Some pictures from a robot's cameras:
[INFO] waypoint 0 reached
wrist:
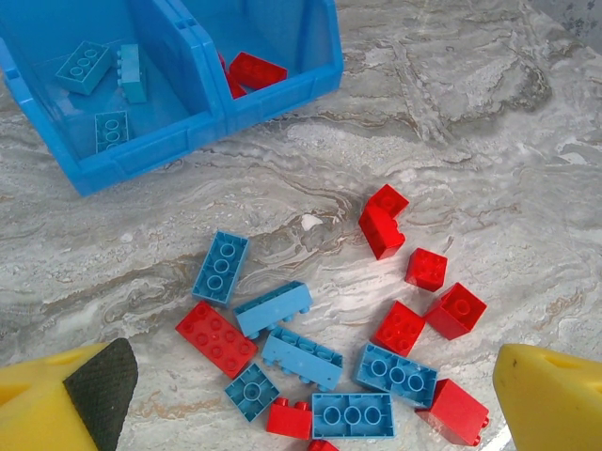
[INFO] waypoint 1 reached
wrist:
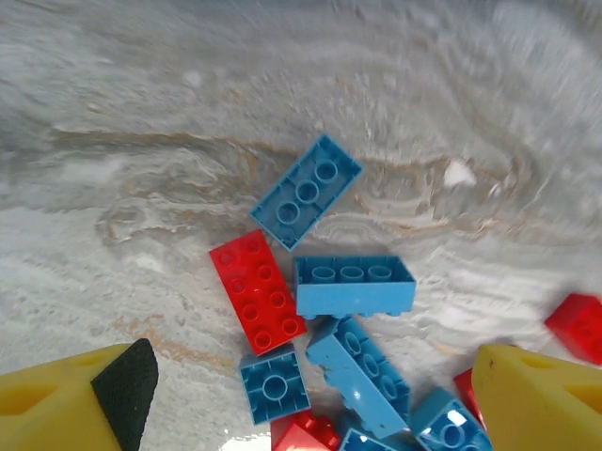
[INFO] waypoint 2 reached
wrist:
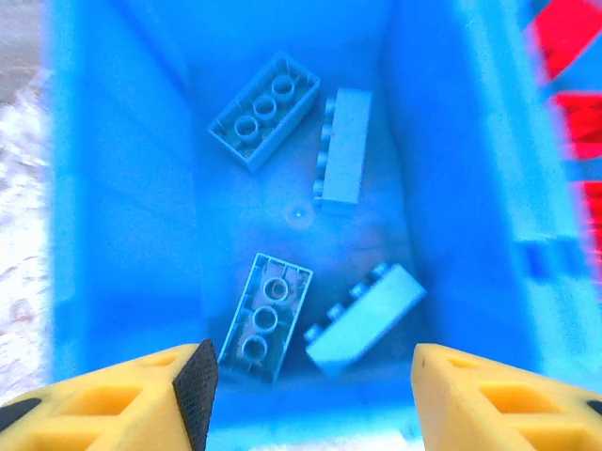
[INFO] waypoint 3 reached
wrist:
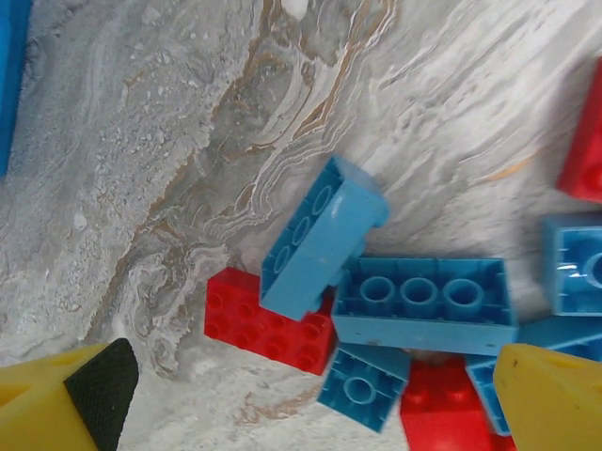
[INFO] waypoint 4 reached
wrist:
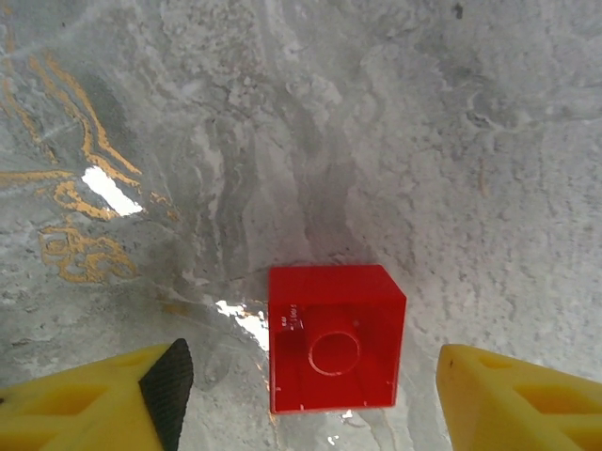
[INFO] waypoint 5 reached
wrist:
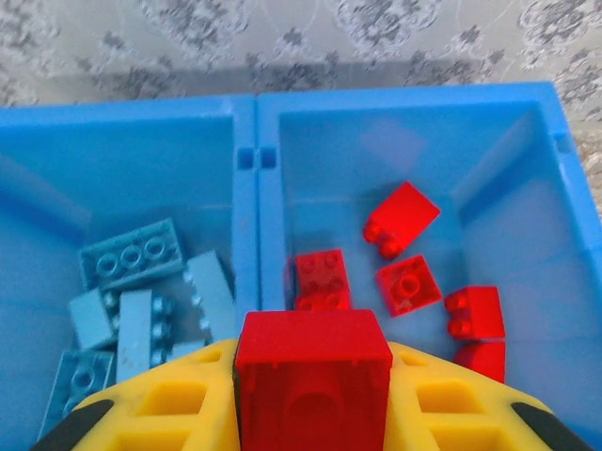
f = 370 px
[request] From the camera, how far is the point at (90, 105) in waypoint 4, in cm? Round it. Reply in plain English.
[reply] Maybe 9 cm.
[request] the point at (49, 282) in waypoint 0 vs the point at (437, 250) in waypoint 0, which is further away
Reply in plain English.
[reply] The point at (437, 250) in waypoint 0 is further away.
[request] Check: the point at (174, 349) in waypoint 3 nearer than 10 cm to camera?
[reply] No
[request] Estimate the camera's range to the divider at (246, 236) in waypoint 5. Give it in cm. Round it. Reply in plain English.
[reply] The divider at (246, 236) in waypoint 5 sits about 16 cm away.
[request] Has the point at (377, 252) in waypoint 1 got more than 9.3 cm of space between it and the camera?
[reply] Yes
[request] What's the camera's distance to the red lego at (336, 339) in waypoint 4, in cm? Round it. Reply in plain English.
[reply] 9 cm or so.
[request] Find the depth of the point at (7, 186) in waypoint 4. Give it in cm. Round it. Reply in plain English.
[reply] Looks like 9 cm.
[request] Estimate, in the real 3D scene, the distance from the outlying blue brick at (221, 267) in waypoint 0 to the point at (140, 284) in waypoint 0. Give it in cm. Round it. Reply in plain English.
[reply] Somewhere around 7 cm.
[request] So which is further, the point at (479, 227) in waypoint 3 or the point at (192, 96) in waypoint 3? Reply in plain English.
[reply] The point at (192, 96) in waypoint 3, by depth.
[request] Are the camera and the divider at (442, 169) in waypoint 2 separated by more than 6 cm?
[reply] Yes
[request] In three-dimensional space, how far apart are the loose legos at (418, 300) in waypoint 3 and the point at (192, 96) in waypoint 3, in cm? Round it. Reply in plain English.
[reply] The distance is about 14 cm.
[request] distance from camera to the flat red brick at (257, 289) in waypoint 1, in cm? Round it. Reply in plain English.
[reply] It's about 20 cm away.
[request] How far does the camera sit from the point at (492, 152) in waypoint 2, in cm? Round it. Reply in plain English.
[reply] Roughly 11 cm.
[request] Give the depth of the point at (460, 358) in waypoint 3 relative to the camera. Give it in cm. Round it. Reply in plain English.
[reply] I'd say 16 cm.
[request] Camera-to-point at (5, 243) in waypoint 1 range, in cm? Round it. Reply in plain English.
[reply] 21 cm.
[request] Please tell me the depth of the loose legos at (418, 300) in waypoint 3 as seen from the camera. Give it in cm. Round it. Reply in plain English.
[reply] About 15 cm.
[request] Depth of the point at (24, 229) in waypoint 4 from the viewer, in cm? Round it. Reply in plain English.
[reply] Maybe 9 cm.
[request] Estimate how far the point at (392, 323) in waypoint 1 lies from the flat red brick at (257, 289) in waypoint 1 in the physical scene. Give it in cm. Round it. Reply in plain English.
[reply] The distance is about 9 cm.
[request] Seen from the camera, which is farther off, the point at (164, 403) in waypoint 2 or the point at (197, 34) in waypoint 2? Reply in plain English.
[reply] The point at (197, 34) in waypoint 2.
